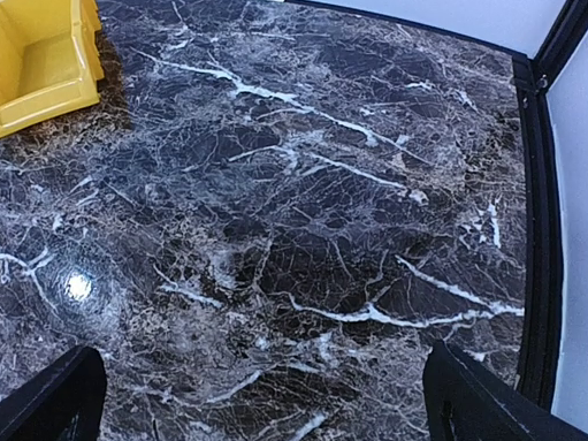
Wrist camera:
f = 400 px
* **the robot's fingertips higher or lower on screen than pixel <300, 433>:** Higher.
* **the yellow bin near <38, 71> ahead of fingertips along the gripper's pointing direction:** 13.7 in.
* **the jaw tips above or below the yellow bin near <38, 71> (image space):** Below.
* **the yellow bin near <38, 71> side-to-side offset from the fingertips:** 10.3 in left.
